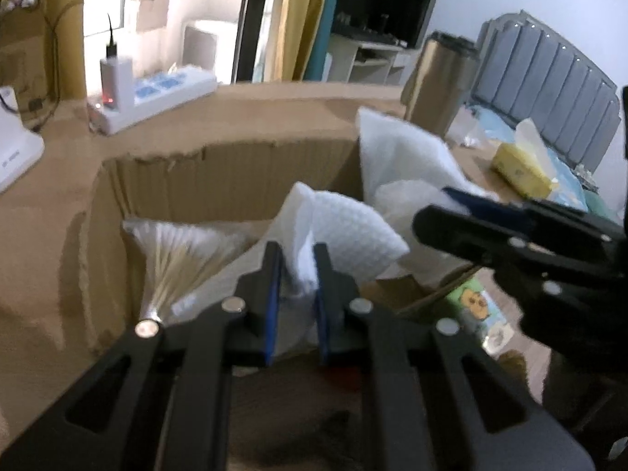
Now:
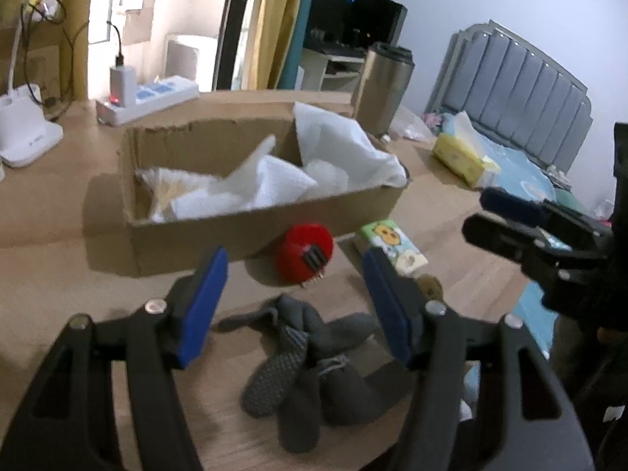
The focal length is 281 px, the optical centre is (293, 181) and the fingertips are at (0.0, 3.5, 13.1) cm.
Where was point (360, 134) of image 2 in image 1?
[448, 159]
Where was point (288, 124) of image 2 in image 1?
[350, 145]
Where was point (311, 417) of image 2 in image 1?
out of view
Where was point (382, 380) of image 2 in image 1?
out of view
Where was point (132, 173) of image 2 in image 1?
[118, 227]
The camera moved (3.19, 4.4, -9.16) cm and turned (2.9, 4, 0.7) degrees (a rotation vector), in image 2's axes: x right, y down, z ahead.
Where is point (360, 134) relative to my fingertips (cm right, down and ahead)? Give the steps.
In image 1: (448, 159)
Lens distortion: too large to triangulate
Depth ≈ 30.1 cm
Right of the camera ≈ 7.3 cm
Down from the camera ≈ -5.2 cm
Offset = (right, down, depth) − fingertips = (7.3, -5.2, 30.1) − (0.0, 3.5, 13.1) = (7.3, -8.7, 17.0) cm
If I closed now, would that point be between the fingertips? no
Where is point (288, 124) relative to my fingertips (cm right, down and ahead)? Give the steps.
In image 1: (350, 145)
Lens distortion: small
With the camera's turn undone = (350, 145) rotated by (-2.9, -4, -0.7) degrees = (329, 159)
Shift in x = 329 − 288 = 41 px
Pixels from centre = 329 − 293 = 36 px
Depth = (focal length × move right − pixels from centre × move ahead) / shift = (281 × 3.19 − 36 × (-9.16)) / 41 = (896.39 − (-329.76)) / 41 = 1226.15 / 41 = 29.9 cm
Right of the camera = (x − centre x) × depth / focal length = (288 − 293) × 29.9 / 281 = -0.5 cm
Down from the camera = (y − centre y) × depth / focal length = (124 − 181) × 29.9 / 281 = -6.1 cm
Offset = (right, down, depth) − fingertips = (-0.5, -6.1, 29.9) − (0.0, 3.5, 13.1) = (-0.5, -9.6, 16.8) cm
If I closed now, would that point be between the fingertips? no
